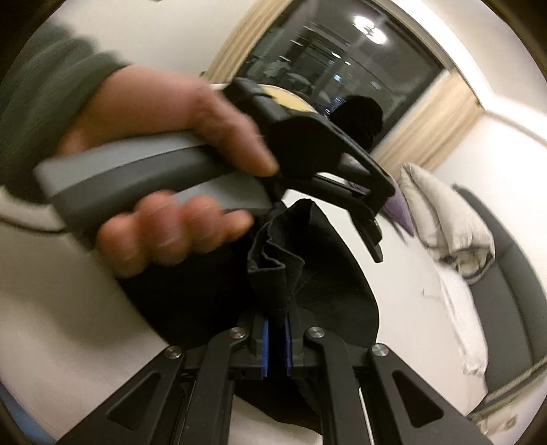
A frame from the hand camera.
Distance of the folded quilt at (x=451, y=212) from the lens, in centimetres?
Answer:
116 centimetres.
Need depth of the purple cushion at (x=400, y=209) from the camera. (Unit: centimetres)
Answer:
79 centimetres.
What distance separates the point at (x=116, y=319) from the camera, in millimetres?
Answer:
137 millimetres.
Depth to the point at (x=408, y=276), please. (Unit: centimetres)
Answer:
67 centimetres.
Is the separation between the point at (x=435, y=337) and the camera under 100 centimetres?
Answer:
Yes.
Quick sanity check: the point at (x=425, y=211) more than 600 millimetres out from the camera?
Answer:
Yes.
